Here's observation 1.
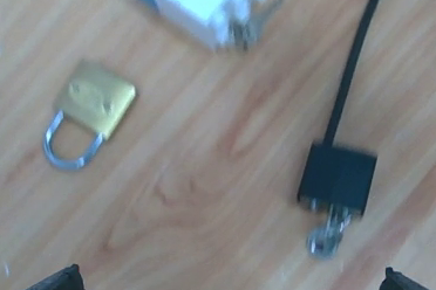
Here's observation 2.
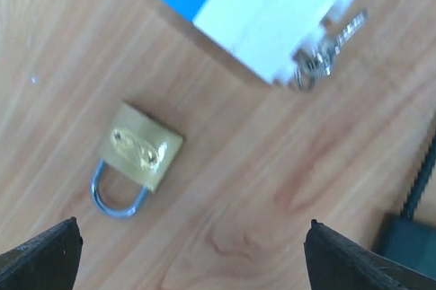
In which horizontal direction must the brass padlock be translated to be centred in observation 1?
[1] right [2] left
[1]
